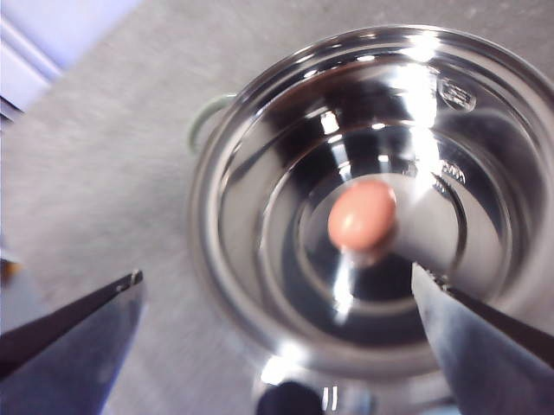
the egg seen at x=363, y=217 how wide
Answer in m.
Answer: 0.048 meters
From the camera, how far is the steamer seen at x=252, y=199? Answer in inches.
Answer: 11.9 inches
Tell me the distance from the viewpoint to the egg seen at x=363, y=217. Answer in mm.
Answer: 274 millimeters
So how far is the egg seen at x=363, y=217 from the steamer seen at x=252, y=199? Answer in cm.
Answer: 8.6 centimeters
